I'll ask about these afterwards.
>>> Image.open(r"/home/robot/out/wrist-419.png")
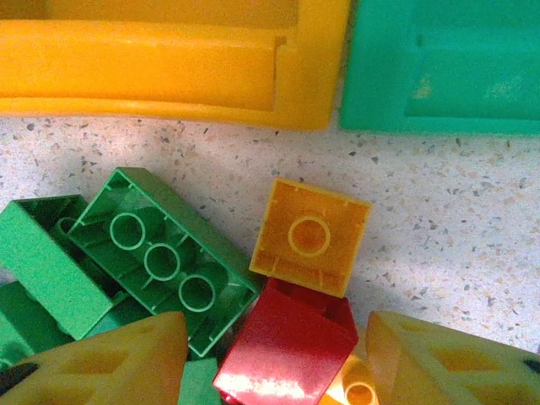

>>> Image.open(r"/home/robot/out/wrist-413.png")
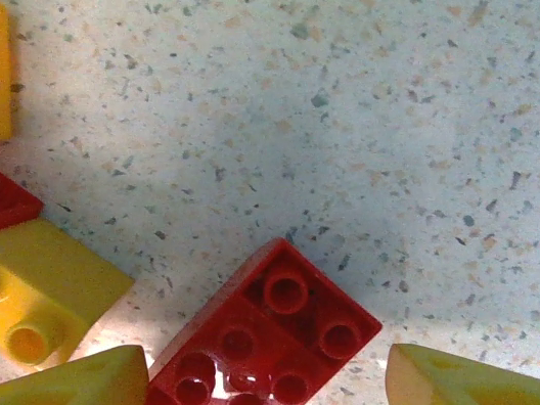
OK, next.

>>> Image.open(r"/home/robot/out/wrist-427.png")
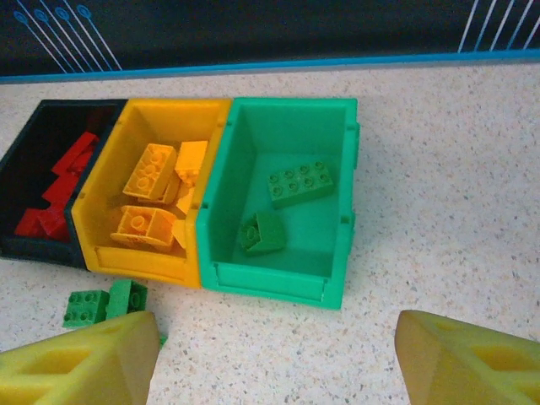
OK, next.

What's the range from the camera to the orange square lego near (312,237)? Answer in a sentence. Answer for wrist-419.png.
From the lens, the orange square lego near (312,237) is about 4.3 inches away.
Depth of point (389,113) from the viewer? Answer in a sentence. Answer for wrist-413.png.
From the lens, point (389,113) is about 4.1 inches away.
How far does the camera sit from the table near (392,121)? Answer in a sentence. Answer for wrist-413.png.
The table near (392,121) is at a depth of 4.1 inches.
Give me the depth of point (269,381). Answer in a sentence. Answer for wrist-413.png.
Point (269,381) appears at a camera distance of 3.5 inches.
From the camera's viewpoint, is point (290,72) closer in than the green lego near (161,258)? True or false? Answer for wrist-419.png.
true
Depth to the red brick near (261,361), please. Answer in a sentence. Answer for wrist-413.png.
The image puts the red brick near (261,361) at a depth of 3.5 inches.
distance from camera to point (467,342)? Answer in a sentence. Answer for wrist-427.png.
Point (467,342) appears at a camera distance of 2.8 inches.
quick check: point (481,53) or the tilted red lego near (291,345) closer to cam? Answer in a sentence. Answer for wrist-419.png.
When point (481,53) and the tilted red lego near (291,345) are compared by distance to the camera, the closer is point (481,53).
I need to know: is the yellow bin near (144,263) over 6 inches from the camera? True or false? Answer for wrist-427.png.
true
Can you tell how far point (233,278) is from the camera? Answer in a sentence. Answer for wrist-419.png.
Point (233,278) sits 4.6 inches from the camera.
